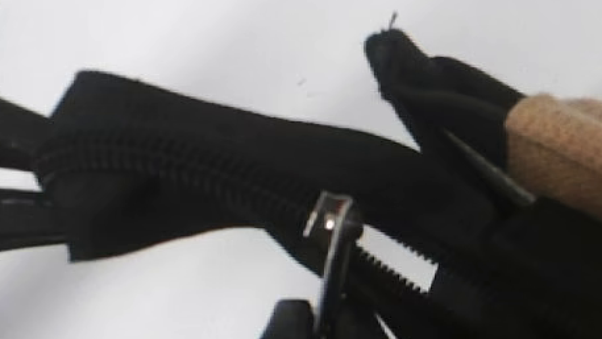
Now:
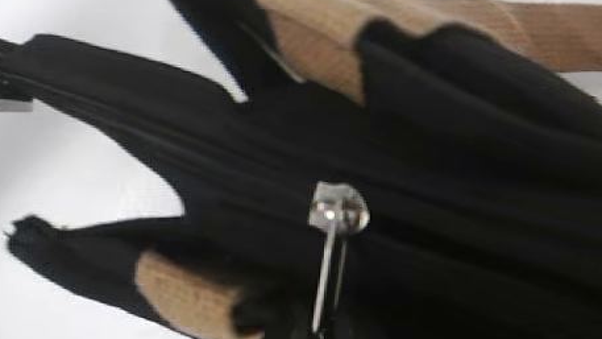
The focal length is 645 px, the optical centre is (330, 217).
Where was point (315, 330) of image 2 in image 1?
on the gripper
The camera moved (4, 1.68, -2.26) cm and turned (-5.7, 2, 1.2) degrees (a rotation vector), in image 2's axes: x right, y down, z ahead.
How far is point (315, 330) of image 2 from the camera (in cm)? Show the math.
In image 1: it moves with the camera, so can't triangulate
Estimated depth ≈ 10.4 cm
